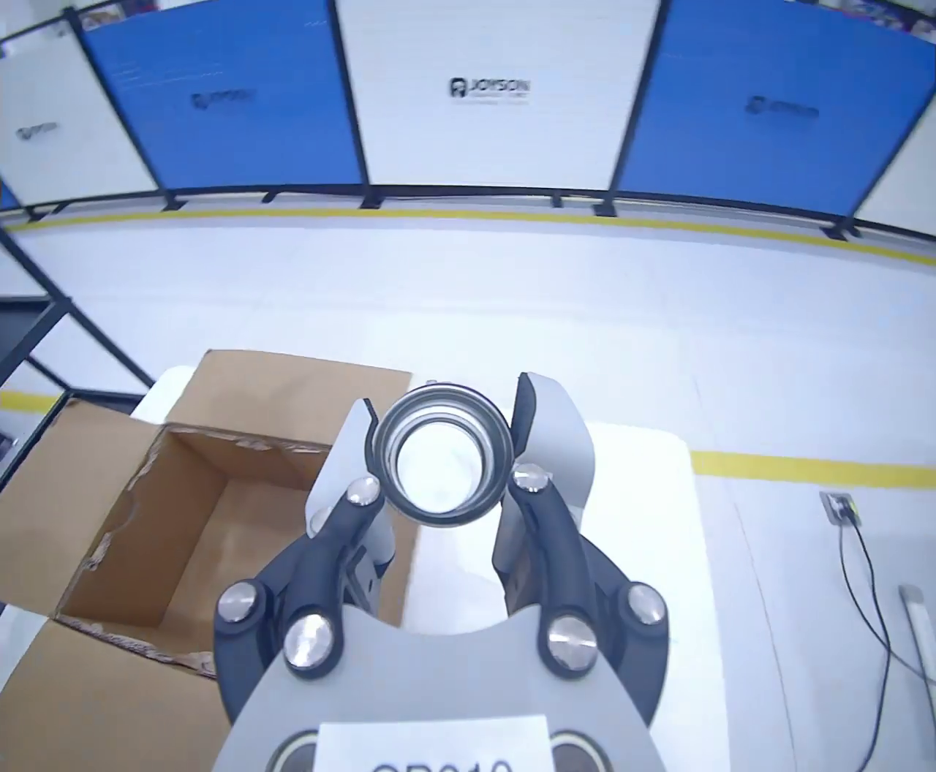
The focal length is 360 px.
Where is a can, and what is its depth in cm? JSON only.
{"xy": [442, 468], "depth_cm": 10.2}
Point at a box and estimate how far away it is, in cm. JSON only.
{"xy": [183, 505], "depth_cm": 47.0}
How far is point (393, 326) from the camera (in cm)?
161.0
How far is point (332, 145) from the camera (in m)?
2.07
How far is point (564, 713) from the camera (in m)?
0.05
